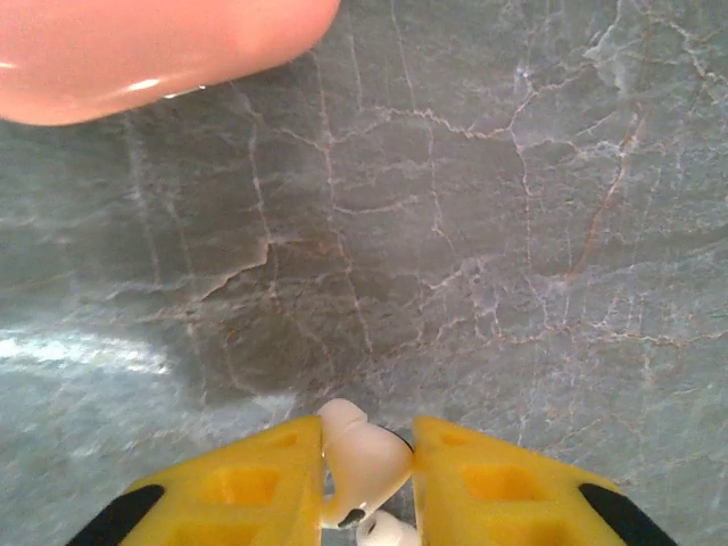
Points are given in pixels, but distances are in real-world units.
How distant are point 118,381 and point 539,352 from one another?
10.4 cm

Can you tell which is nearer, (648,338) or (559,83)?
(559,83)

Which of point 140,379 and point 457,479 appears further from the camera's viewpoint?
point 140,379

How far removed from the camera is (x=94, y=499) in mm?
101

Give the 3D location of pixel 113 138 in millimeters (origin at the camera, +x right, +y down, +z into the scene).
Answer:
(-45, -23, 77)

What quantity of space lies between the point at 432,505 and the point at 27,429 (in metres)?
0.084

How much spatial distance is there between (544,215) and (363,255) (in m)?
0.045

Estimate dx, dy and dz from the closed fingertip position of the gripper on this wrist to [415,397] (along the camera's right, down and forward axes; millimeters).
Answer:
(12, -2, 22)

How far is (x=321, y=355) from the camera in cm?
10.4

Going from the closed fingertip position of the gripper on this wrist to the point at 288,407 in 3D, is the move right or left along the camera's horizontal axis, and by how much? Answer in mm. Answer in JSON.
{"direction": "left", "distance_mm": 20}

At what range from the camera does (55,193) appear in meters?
0.078

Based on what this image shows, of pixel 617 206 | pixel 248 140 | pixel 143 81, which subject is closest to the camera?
pixel 143 81

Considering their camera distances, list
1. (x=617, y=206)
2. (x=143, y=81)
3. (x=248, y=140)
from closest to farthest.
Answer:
(x=143, y=81), (x=248, y=140), (x=617, y=206)

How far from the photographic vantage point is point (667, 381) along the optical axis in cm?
14.1

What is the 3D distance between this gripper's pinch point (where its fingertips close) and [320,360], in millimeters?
21

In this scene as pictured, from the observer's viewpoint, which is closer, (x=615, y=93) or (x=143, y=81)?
(x=143, y=81)

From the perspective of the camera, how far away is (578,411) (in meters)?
0.134

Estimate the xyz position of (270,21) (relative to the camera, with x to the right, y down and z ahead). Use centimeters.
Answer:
(-1.4, -3.5, 6.3)

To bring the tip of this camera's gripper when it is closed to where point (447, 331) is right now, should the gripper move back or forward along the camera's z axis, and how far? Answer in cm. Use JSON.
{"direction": "forward", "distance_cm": 1.8}

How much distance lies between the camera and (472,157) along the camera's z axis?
0.097 meters

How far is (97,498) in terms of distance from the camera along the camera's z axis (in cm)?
10.1

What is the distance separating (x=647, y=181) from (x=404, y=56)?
0.071 m

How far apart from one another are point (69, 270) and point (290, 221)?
0.042m

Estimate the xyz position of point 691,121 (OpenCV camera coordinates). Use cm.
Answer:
(8.0, -3.7, 10.9)

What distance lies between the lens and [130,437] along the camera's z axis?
3.85 inches

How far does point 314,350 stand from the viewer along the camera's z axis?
103 mm

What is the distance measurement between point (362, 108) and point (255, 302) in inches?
1.79
